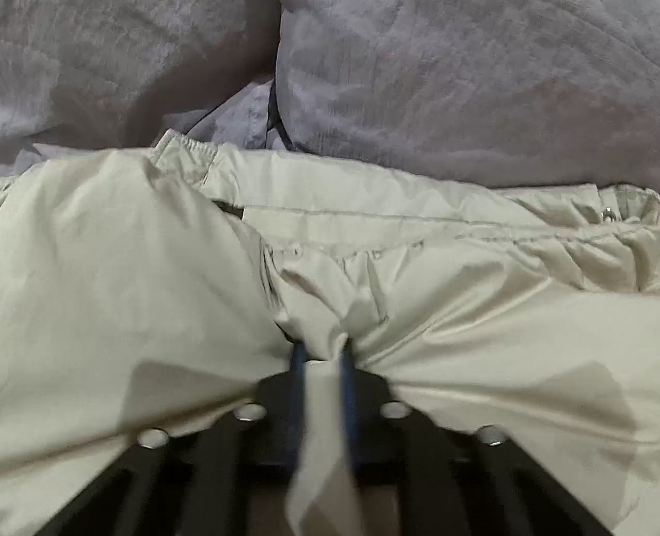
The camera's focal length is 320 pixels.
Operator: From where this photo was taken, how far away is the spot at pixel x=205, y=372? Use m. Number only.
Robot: 0.097
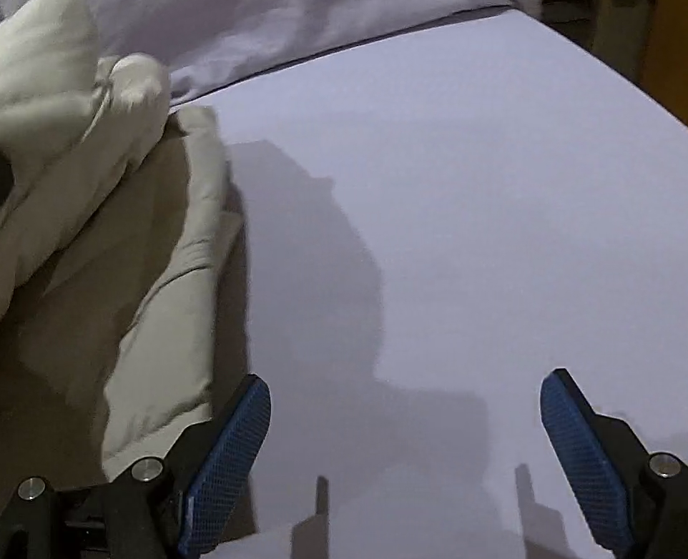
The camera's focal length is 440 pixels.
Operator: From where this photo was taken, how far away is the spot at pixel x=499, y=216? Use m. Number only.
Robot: 0.226
